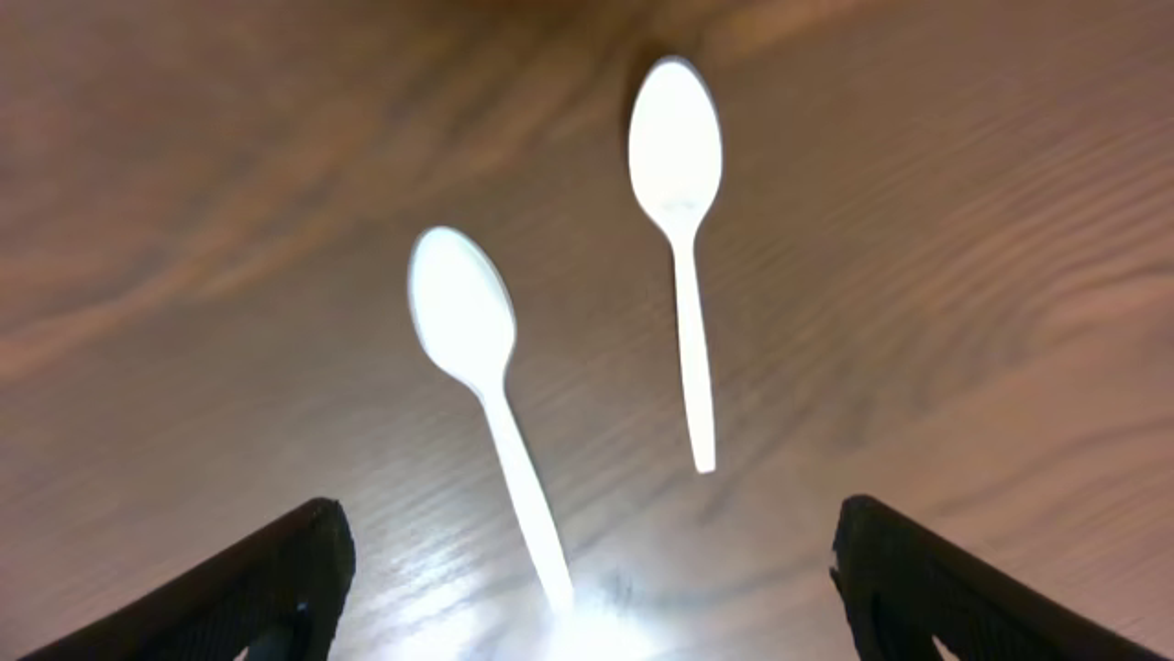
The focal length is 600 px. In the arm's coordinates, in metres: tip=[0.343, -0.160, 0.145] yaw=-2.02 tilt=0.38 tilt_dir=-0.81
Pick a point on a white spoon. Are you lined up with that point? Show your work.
White spoon: at (459, 300)
Spot straight below the gripper: (532, 382)
Gap right in the image ≈ -0.029 m
Gap up in the image ≈ 0.035 m
Image right, in the arm's axes = (cos(yaw), sin(yaw)) = (cos(-2.02), sin(-2.02)) = (-0.434, -0.901)
Image up, in the arm's axes = (-sin(yaw), cos(yaw)) = (0.901, -0.434)
Move = gap right · image right + gap up · image up = -0.029 · (-0.434, -0.901) + 0.035 · (0.901, -0.434) = (0.044, 0.011) m
Goal = tip + move = (0.343, -0.160) + (0.044, 0.011) = (0.387, -0.149) m
Distance to move = √(0.044² + 0.011²) = 0.045 m
Lined up (within 0.02 m)? 0.045 ≥ 0.02, so no
